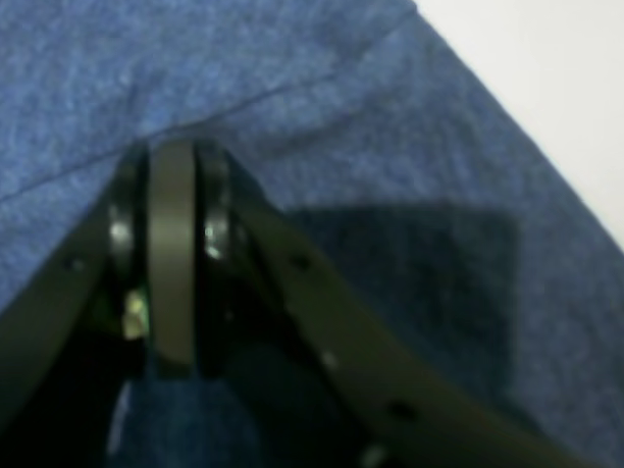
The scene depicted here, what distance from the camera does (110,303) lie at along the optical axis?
3.33 inches

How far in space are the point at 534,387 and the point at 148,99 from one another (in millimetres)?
104

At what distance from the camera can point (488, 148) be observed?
0.404 feet

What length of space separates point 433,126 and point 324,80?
0.025 metres

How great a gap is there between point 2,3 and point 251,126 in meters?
0.071

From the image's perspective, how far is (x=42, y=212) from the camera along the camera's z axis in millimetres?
128

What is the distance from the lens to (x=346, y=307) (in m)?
0.078

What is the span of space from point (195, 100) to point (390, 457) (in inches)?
3.62

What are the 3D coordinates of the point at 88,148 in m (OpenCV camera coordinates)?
(-0.054, -0.021, 0.127)

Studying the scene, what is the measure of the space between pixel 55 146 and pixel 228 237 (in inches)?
2.44

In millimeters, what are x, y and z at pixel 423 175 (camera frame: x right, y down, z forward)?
(22, -12, 122)

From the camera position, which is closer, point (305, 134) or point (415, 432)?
point (415, 432)

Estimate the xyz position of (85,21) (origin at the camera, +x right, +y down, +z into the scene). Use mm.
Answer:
(-54, -51, 125)

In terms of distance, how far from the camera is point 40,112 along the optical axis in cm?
12.6

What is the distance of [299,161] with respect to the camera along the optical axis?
119 millimetres

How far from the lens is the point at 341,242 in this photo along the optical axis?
12.0 centimetres

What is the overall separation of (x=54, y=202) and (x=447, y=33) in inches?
3.81

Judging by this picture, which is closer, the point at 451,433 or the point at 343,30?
the point at 451,433

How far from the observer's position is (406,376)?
67mm

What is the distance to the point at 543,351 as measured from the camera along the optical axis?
0.411 feet
